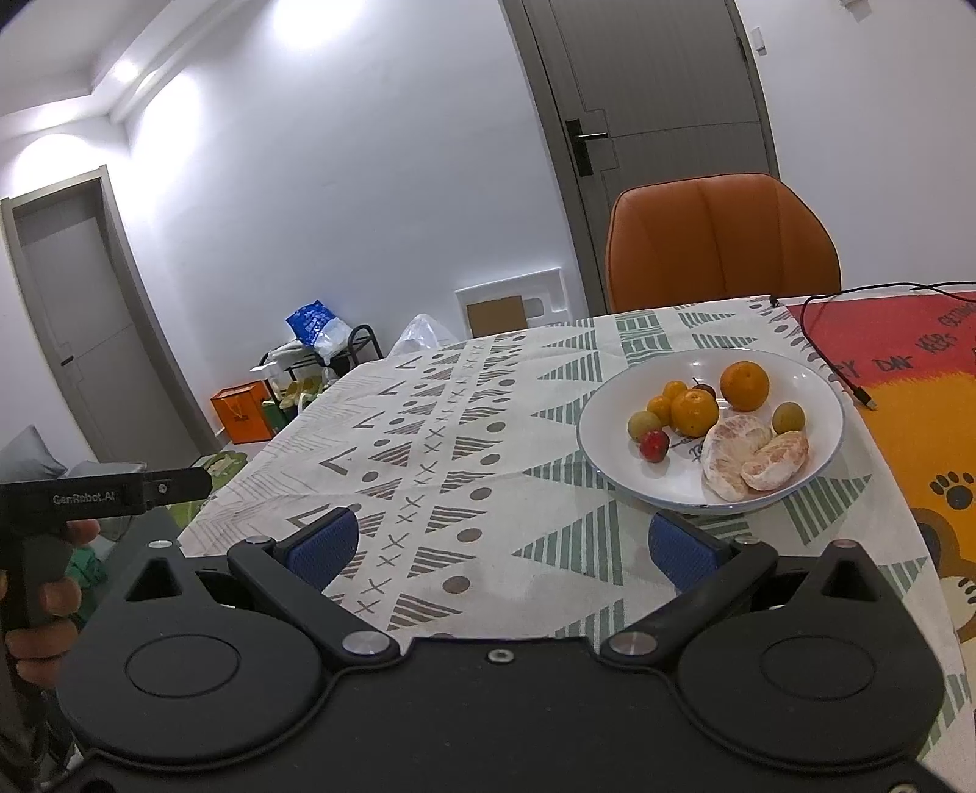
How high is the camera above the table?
about 22.7 cm
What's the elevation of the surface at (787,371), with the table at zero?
about 3.3 cm
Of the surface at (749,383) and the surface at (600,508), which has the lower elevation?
the surface at (600,508)
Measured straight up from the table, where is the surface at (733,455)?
about 2.1 cm
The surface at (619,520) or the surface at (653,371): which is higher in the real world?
the surface at (653,371)
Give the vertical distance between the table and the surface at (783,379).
about 2.8 cm
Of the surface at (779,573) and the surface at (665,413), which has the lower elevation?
the surface at (665,413)
